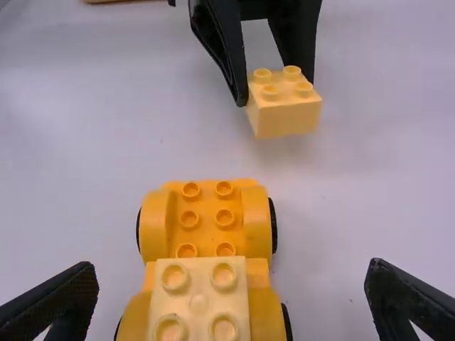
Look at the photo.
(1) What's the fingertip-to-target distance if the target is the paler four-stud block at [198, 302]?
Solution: approx. 14 millimeters
